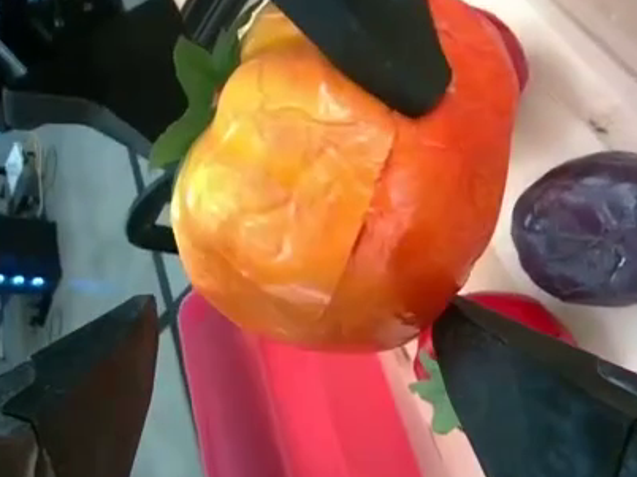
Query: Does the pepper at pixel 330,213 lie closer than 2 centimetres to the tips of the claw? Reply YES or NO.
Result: NO.
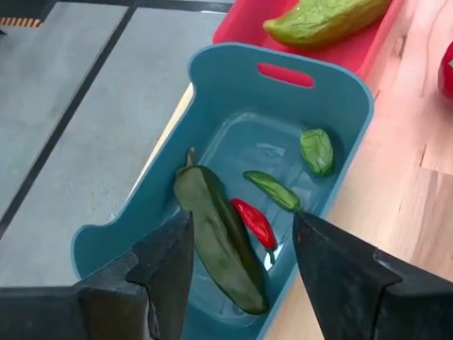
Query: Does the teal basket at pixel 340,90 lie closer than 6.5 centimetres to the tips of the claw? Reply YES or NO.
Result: NO.
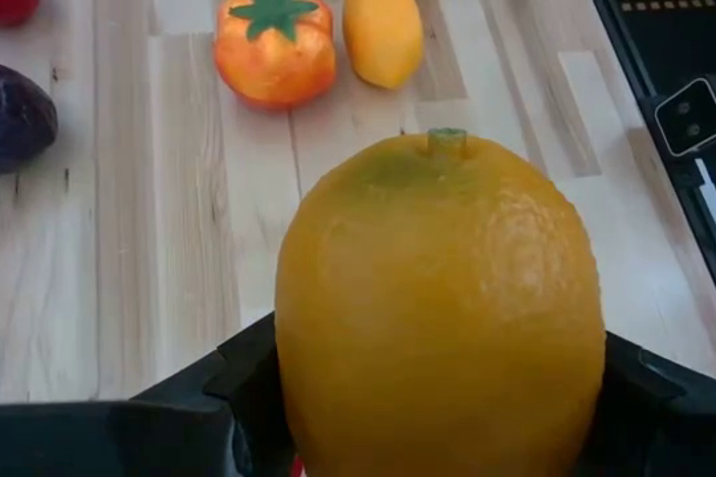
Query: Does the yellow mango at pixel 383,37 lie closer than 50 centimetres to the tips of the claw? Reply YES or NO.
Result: YES.
